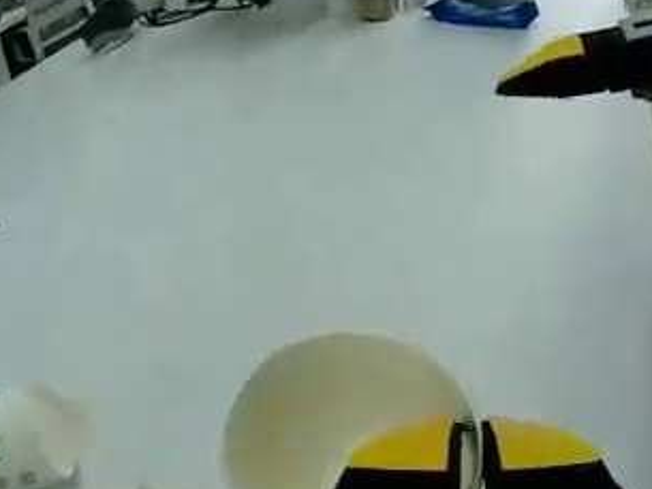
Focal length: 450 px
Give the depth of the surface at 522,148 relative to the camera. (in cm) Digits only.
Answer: 36.5
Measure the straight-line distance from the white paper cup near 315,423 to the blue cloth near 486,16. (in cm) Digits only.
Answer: 66.0
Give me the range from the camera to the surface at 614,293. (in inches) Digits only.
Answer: 9.5
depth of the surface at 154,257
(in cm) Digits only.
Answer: 33.1
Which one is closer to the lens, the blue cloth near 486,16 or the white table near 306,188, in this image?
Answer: white table
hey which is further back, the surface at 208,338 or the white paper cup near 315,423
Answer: surface at 208,338
